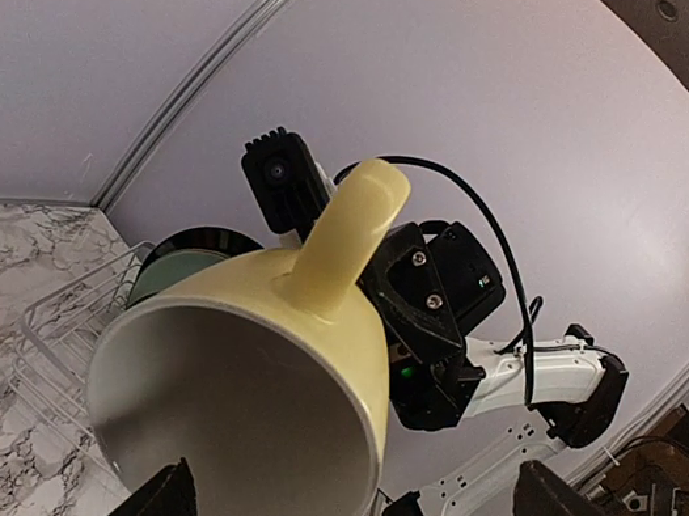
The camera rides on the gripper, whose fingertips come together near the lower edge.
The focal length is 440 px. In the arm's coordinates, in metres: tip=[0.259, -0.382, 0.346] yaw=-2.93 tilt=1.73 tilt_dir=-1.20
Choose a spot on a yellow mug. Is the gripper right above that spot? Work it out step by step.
Yellow mug: at (271, 442)
Going straight down, the gripper lands: below the picture
Error right in the picture ~ -0.009 m
Error up in the picture ~ 0.039 m
Picture right, in the arm's axes = (cos(yaw), sin(yaw)) = (cos(-2.93), sin(-2.93)) = (-0.978, -0.210)
Picture up, in the arm's axes = (-sin(yaw), cos(yaw)) = (0.210, -0.978)
Move = error right * picture right + error up * picture up = -0.009 * (-0.978, -0.210) + 0.039 * (0.210, -0.978) = (0.017, -0.036) m
Goal = tip + move = (0.259, -0.382) + (0.017, -0.036) = (0.276, -0.418) m
Distance to move = sqrt(0.017**2 + (-0.036)**2) = 0.040 m
Lined up (within 0.02 m)? 0.040 >= 0.02, so no
